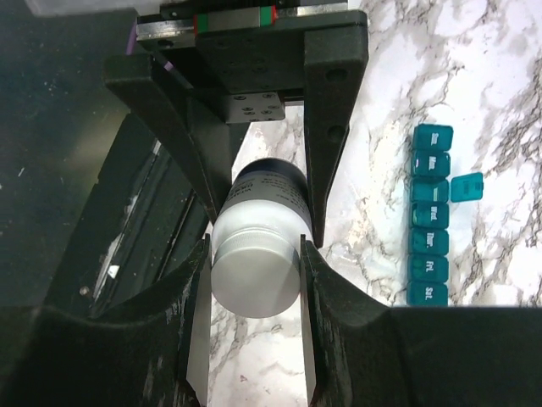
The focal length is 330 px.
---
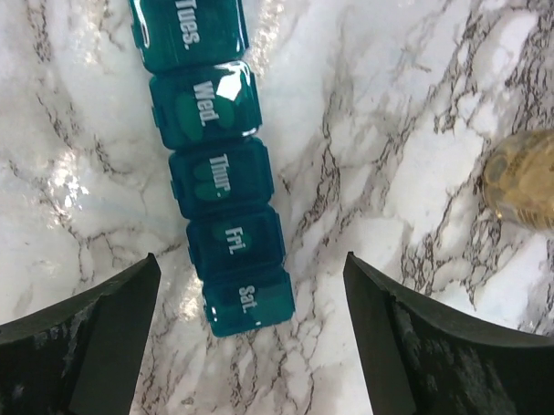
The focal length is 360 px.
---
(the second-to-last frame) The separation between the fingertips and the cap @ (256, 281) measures 1.6 cm.
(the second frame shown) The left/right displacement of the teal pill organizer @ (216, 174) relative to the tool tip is 1.3 cm left.
